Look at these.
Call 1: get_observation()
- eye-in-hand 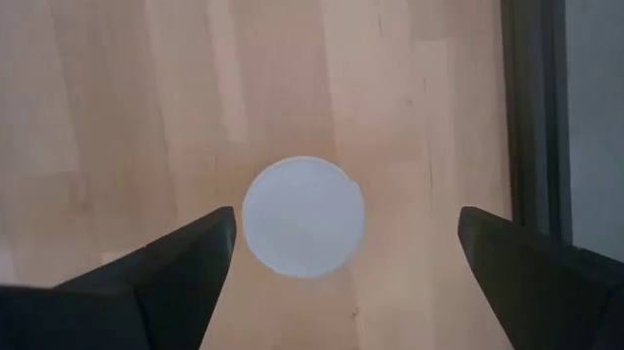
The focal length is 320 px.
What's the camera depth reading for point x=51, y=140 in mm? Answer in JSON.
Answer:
{"result_mm": 164}
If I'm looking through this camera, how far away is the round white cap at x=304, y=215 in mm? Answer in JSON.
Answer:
{"result_mm": 107}
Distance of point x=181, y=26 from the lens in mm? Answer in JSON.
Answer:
{"result_mm": 162}
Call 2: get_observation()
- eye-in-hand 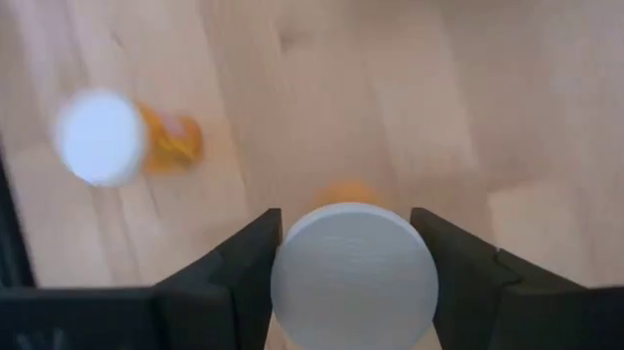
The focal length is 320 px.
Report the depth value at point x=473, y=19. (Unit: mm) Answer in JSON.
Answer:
{"result_mm": 179}
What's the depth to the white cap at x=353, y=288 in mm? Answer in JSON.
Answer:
{"result_mm": 81}
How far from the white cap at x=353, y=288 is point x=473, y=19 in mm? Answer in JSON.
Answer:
{"result_mm": 172}
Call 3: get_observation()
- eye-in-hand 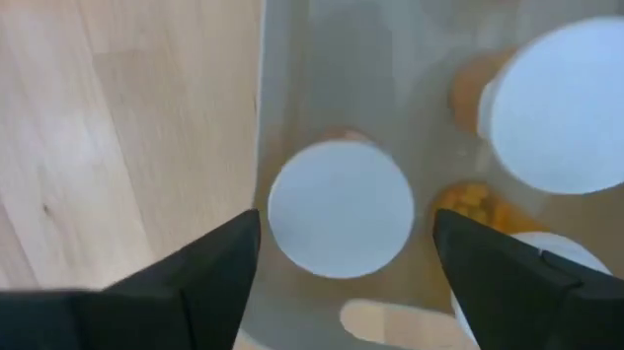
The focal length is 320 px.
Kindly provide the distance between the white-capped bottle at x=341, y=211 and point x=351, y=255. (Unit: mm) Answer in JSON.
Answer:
{"result_mm": 14}
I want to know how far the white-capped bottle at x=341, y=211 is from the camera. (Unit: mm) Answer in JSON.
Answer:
{"result_mm": 92}
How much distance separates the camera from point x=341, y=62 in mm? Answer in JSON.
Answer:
{"result_mm": 144}
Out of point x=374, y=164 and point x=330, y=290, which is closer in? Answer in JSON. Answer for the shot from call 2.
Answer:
{"result": "point x=330, y=290"}
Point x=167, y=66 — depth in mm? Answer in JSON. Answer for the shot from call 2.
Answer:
{"result_mm": 214}
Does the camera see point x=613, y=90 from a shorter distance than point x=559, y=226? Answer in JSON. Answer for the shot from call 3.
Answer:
{"result": true}
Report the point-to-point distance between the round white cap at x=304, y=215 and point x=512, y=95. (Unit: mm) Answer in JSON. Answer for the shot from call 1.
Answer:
{"result_mm": 141}
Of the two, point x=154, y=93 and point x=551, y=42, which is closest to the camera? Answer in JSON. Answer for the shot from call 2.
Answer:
{"result": "point x=551, y=42"}
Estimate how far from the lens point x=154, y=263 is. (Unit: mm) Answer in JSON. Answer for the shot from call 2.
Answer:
{"result_mm": 215}
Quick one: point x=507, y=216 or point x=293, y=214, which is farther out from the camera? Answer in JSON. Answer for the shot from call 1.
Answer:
{"result": "point x=507, y=216"}
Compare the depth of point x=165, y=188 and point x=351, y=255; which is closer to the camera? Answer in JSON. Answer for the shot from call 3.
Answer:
{"result": "point x=351, y=255"}
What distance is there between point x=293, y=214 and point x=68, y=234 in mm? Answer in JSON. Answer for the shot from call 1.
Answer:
{"result_mm": 139}
